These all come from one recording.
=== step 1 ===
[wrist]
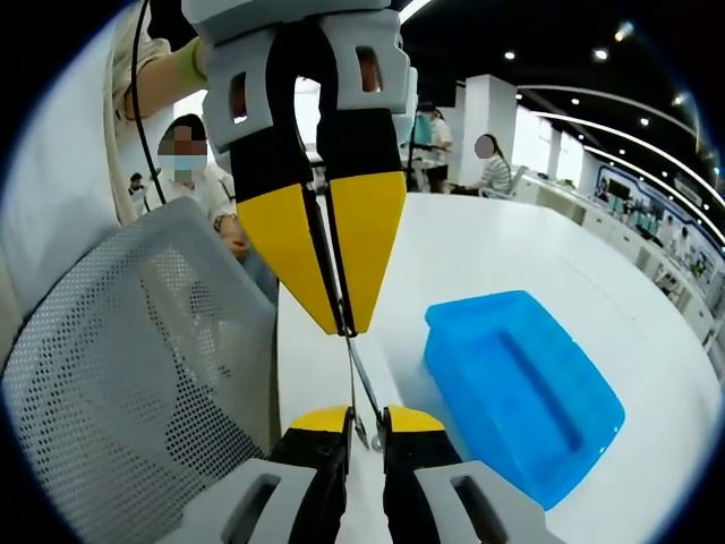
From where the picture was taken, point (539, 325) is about 17.9 centimeters away.
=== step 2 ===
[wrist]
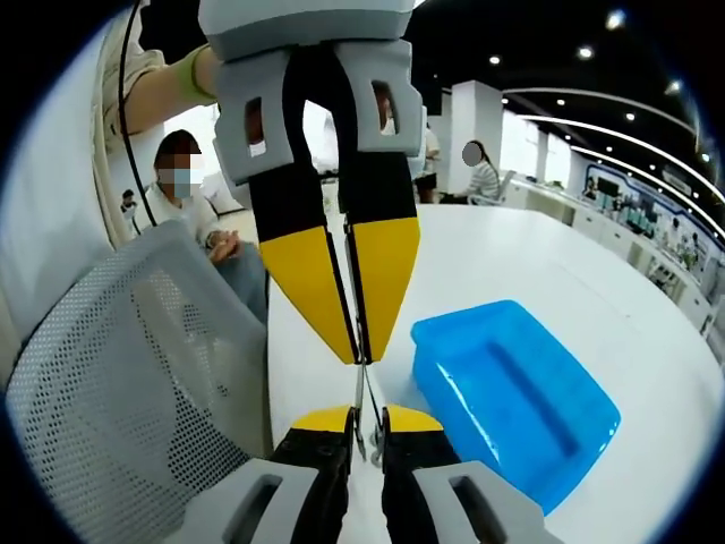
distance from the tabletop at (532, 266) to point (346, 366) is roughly 41.6 centimeters
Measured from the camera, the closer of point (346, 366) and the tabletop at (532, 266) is point (346, 366).
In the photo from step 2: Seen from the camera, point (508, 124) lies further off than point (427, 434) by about 323.3 centimeters.
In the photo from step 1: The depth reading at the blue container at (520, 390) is 16.7 centimeters.
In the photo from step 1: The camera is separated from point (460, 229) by 47.0 centimeters.
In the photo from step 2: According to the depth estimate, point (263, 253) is 6.6 centimeters from the camera.
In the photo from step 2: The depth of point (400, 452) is 6.4 centimeters.
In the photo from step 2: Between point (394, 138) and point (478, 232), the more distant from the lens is point (478, 232).
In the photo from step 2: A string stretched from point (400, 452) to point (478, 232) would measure 57.9 centimeters.
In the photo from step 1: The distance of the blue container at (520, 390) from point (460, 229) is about 38.1 centimeters.
